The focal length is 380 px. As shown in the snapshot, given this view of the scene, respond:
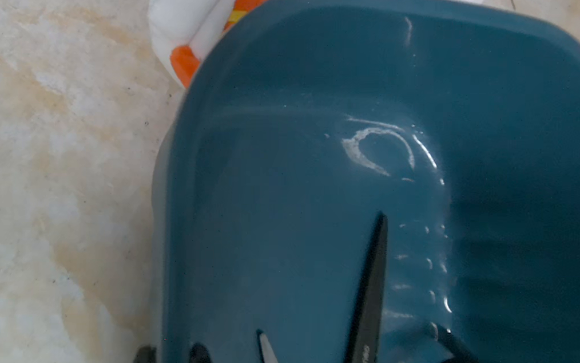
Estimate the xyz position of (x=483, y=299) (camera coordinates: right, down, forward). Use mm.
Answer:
(72, 42, 185)

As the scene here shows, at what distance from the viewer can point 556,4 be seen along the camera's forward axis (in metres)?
0.34

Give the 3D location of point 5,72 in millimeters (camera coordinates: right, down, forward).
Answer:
(-142, -51, 160)

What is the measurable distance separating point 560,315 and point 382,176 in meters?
0.07

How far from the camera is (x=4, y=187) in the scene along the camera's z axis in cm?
15.1

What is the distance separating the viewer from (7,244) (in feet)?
0.49

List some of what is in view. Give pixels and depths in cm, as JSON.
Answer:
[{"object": "black-bladed scissors", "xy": [368, 326], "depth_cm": 16.7}, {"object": "storage box", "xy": [537, 135], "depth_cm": 16.2}]

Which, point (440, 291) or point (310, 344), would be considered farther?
point (440, 291)

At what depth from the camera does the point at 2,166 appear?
6.00 inches

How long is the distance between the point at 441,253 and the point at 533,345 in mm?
38

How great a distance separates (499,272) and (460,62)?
8.1 centimetres

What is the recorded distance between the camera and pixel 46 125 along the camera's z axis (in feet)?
0.54

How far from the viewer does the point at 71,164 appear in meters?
0.17

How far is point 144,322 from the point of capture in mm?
169

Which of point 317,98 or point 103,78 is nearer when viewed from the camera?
point 317,98

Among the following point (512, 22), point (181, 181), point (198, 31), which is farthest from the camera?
point (198, 31)

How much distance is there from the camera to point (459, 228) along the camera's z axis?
0.19 meters

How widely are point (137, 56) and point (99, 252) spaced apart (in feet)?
0.33
